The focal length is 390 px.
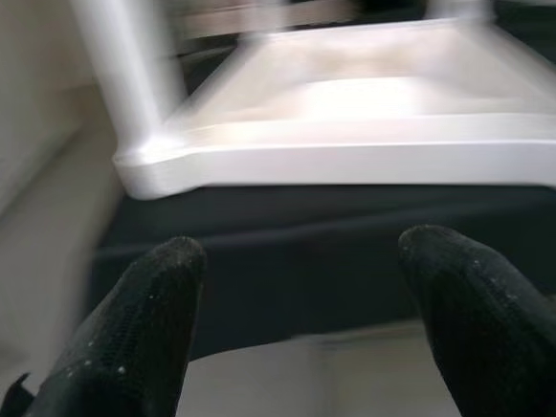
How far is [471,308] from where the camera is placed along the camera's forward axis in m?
0.072

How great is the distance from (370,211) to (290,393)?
2.400 feet

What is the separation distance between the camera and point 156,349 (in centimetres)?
7.0

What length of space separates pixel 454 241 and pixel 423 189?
22.0 cm

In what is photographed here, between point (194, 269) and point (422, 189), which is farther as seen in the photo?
point (422, 189)

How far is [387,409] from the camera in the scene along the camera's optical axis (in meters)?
0.841

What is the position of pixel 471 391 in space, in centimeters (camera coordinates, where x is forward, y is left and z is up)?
(7.3, -3.6, -3.4)

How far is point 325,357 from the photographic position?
3.103 feet

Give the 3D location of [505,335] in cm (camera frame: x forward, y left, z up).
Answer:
(6.4, -3.7, -2.1)

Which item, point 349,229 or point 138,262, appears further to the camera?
point 349,229

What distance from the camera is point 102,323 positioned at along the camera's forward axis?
0.215 ft

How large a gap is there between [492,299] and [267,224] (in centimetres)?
22.1

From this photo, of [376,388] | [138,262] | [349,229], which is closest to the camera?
[138,262]

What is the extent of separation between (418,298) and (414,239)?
0.015m

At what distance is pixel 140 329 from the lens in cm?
6.6

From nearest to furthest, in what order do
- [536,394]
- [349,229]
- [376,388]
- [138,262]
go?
1. [536,394]
2. [138,262]
3. [349,229]
4. [376,388]

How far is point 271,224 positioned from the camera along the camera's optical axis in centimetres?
28.4

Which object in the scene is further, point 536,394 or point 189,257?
point 189,257

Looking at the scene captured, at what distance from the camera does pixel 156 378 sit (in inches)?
2.72

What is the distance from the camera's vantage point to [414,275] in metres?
0.092

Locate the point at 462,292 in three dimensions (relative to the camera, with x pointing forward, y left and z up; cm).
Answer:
(7.4, -3.5, -1.6)

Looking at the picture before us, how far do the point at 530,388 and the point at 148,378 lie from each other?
0.198ft

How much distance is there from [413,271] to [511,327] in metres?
0.030
